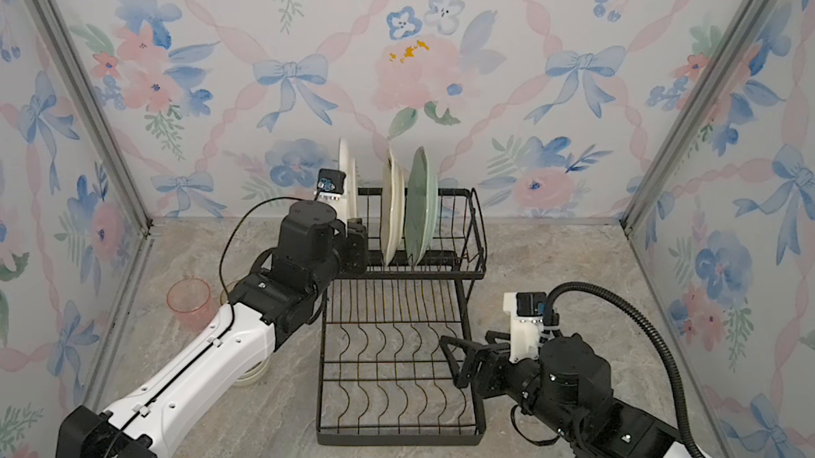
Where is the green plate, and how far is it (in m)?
(421, 235), 0.764 m
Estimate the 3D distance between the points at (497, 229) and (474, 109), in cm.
30.5
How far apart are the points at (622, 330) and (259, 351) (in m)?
0.82
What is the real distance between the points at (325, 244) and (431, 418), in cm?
46.4
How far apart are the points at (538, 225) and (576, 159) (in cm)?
17.6
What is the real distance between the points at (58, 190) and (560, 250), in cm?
105.2
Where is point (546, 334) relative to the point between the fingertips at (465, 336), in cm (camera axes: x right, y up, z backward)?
7.6, 1.7, 11.4
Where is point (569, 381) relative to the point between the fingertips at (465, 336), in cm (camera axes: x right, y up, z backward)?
6.8, -2.3, 20.5
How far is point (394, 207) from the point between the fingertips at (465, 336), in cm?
21.7
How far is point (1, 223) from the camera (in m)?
0.77
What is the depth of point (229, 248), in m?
0.63
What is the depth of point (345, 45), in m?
0.94
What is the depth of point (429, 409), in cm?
92.1
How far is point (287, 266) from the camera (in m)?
0.60
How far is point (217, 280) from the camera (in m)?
1.12
